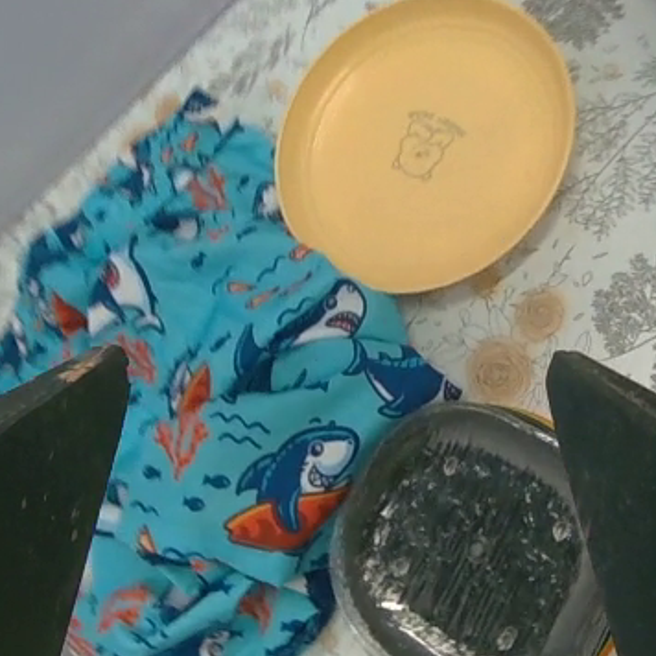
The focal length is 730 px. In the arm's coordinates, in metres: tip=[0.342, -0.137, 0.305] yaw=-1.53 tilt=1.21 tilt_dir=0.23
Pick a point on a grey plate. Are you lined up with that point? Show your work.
Grey plate: at (476, 550)
Spot straight below the gripper: (576, 445)
Gap right in the picture ≈ -0.052 m
Gap up in the picture ≈ -0.054 m
Picture right, in the arm's axes = (cos(yaw), sin(yaw)) = (cos(-1.53), sin(-1.53)) = (0.041, -0.999)
Picture up, in the arm's axes = (-sin(yaw), cos(yaw)) = (0.999, 0.041)
Move = gap right · picture right + gap up · picture up = -0.052 · (0.041, -0.999) + (-0.054) · (0.999, 0.041) = (-0.056, 0.050) m
New position = tip + move = (0.342, -0.137) + (-0.056, 0.050) = (0.286, -0.087) m
Length of the move = √((-0.056)² + 0.050²) = 0.075 m
Lined up (within 0.02 m)? 0.075 ≥ 0.02, so no
